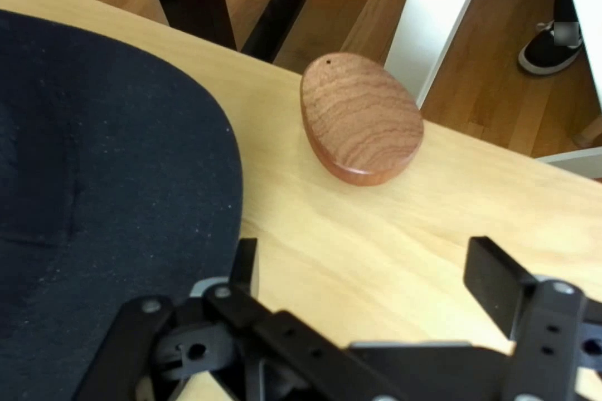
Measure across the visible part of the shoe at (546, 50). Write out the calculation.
True size ≈ 12.7 cm
Edge pixels: (531, 40), (569, 65)
Apparent size = √((569 - 531)² + (65 - 40)²) = 45 px
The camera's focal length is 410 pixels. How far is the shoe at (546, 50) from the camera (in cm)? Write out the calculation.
Depth = focal length · true size / apparent size = 410 · 12.7 / 45 = 115.7 cm
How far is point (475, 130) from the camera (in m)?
1.13
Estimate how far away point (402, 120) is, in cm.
18.8
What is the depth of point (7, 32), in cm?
16.7
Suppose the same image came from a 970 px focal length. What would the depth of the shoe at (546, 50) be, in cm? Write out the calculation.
Depth = focal length · true size / apparent size = 970 · 12.7 / 45 = 273.8 cm
